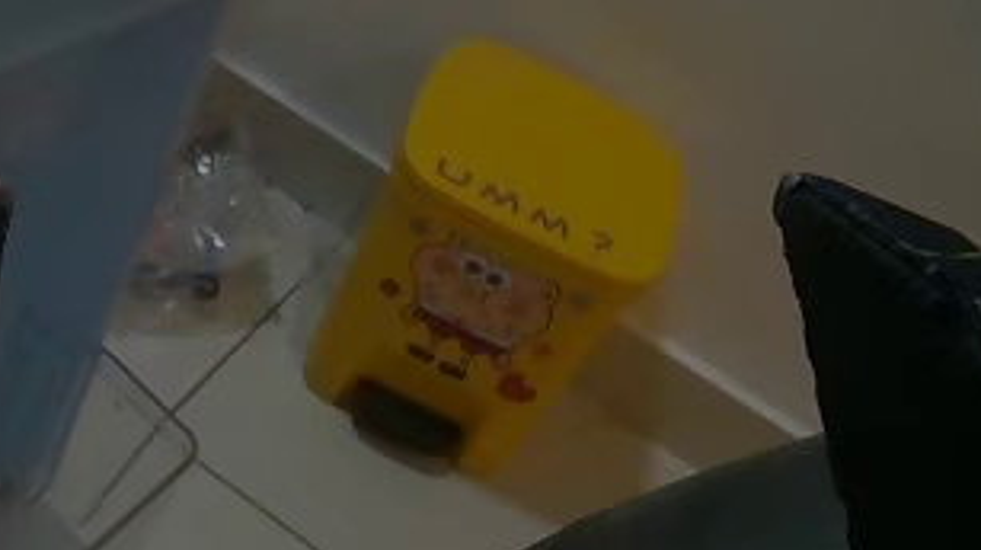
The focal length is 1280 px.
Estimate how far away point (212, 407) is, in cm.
105.4
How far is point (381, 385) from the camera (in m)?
1.083
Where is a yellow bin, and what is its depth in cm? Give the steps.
Location: (519, 257)
Edges: (374, 211), (621, 316)
Apparent size = √((621 − 374)² + (316 − 211)²) = 268 px
True size ≈ 20.3 cm
Distance = focal length × true size ÷ apparent size = 1280 × 20.3 ÷ 268 = 97.0 cm
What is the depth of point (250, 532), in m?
0.972
